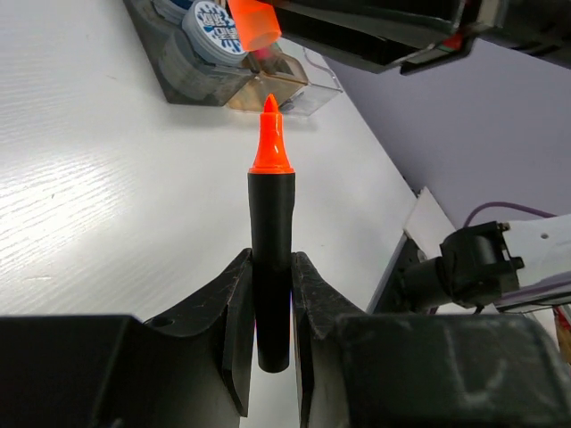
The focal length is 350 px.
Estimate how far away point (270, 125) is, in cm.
11.9
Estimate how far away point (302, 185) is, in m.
0.44
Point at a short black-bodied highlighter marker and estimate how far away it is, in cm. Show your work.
Position in the image: (270, 176)
Endpoints: (252, 233), (291, 233)
Size in the image = 291 - 252 = 39 px
Real size: about 1.4 cm
Distance from the camera = focal length * real size / size in the image = 350 * 1.4 / 39 = 12.6 cm
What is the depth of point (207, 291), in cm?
9.7
